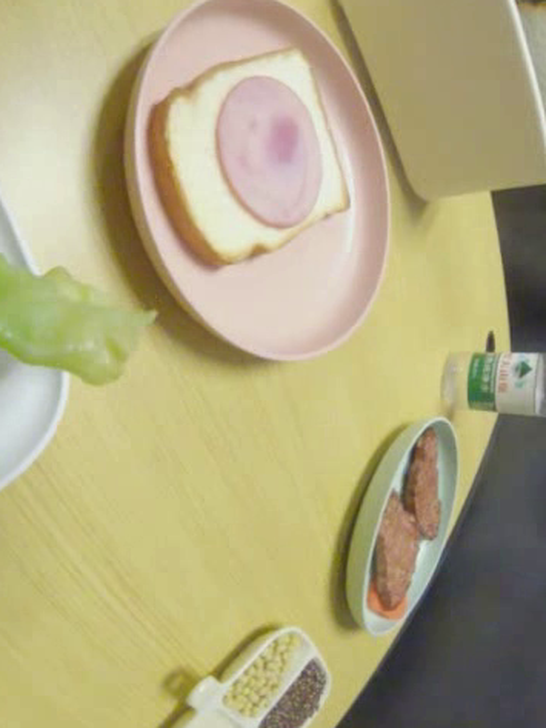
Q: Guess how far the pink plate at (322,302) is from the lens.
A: 12.0 inches
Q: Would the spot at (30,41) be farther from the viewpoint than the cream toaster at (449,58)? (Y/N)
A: N
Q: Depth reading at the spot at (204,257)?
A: 9.1 inches
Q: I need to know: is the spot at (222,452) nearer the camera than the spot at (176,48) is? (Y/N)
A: N
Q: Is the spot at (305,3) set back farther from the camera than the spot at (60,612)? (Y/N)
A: Y
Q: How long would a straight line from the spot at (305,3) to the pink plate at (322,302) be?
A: 8.9 inches
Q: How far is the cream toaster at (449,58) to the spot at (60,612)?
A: 17.6 inches
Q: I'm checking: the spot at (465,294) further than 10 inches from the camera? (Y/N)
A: Y
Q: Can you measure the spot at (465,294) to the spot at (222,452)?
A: 17.0 inches
